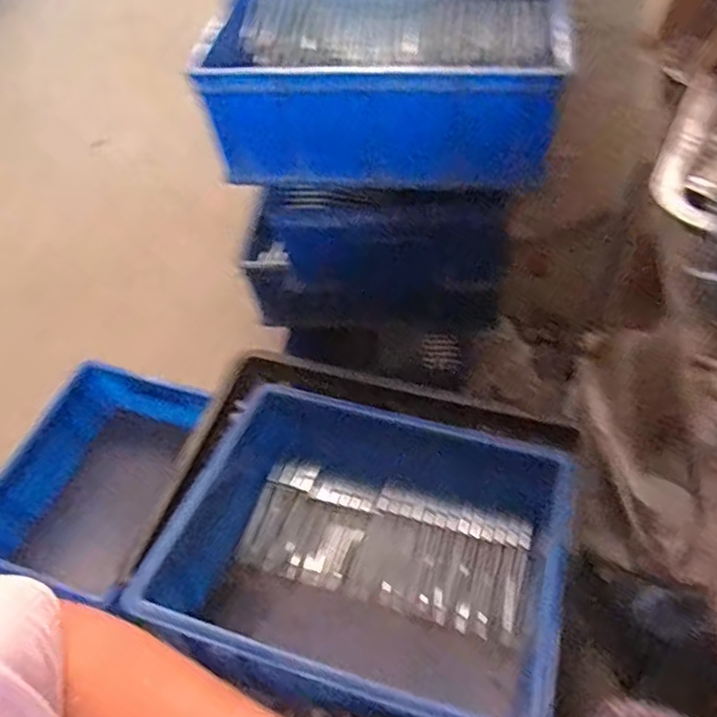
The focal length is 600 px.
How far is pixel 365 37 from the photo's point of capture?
761mm

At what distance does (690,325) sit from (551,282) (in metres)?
0.712

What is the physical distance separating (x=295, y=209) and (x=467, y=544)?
0.462 metres

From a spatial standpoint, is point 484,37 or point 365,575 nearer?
point 365,575

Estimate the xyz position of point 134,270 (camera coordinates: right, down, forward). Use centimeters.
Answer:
(-48.2, -19.0, 132.6)

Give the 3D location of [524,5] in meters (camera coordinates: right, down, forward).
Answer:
(0.201, -0.427, 0.728)

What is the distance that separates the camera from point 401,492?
0.639 m

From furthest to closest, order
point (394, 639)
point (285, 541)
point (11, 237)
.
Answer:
point (11, 237)
point (285, 541)
point (394, 639)

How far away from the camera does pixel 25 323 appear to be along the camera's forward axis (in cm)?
127.2

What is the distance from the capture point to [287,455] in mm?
667

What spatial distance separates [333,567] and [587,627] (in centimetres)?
39.9

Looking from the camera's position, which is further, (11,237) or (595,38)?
(11,237)

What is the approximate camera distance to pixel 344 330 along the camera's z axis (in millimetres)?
952

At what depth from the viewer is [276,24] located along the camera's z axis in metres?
0.785

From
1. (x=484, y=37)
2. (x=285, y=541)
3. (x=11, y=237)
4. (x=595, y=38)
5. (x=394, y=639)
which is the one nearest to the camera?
(x=394, y=639)

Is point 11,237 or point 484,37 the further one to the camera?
point 11,237

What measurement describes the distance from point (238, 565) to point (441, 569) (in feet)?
0.703

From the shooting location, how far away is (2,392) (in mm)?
1235

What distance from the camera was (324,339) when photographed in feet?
3.161

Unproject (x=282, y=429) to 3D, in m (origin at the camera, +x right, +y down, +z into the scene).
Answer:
(-0.084, 0.080, 0.665)

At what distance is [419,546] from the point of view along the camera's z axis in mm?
611

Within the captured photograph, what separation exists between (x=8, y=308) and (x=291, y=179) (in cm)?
84.0

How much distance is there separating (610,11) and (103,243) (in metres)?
1.091
